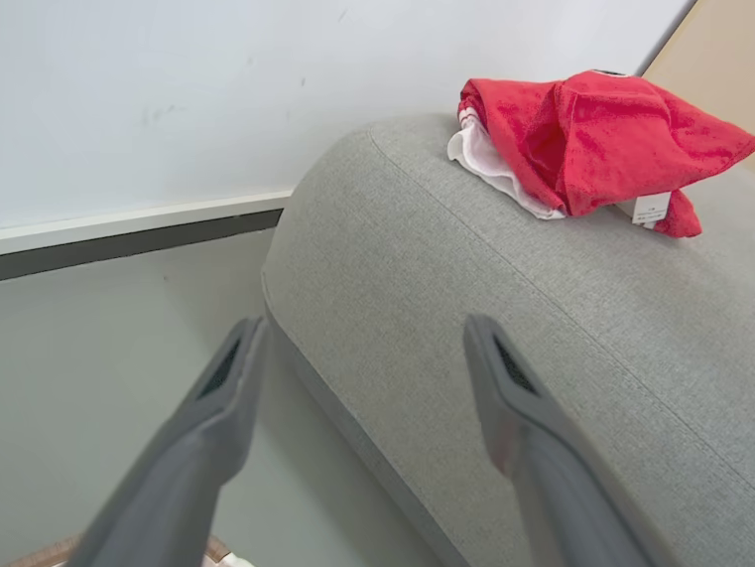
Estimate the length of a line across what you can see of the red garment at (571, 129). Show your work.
True size ≈ 20.4 cm
Edges: (471, 79), (684, 186)
Size in pixels = sqrt((684 - 471)^2 + (186 - 79)^2) = 238 px
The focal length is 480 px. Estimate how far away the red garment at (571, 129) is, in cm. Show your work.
Distance from the camera = focal length * true size / size in pixels = 480 * 20.4 / 238 = 41.1 cm
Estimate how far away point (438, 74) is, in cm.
82.4
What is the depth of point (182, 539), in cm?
6.4
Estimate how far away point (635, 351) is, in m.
0.333
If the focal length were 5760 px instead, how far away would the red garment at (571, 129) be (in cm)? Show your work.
Distance from the camera = focal length * true size / size in pixels = 5760 * 20.4 / 238 = 493.7 cm
